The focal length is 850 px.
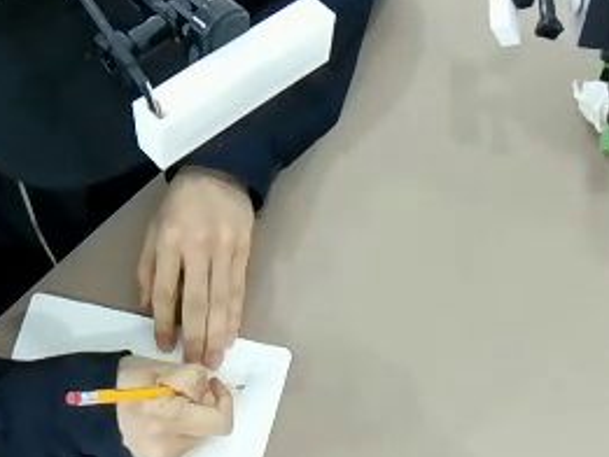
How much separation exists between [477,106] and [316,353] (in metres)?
0.244

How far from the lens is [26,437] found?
0.532m

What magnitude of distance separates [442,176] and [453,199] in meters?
0.022

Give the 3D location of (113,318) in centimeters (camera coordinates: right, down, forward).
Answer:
(-14.4, 6.7, 62.4)

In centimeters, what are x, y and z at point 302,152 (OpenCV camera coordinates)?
(-0.1, -6.1, 67.3)

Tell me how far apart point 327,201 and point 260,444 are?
19.4 cm

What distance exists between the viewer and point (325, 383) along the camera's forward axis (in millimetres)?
590

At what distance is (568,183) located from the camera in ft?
2.106

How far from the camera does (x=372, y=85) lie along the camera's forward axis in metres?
0.696

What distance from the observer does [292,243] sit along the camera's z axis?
639mm

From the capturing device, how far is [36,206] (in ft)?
2.109

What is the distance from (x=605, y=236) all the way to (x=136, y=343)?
1.191 feet

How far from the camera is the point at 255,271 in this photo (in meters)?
0.633

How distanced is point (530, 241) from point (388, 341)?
0.134m

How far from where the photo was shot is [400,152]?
2.185ft

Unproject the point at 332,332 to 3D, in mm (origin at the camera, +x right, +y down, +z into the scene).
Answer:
(21, 74, 607)

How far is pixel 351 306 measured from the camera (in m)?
0.614
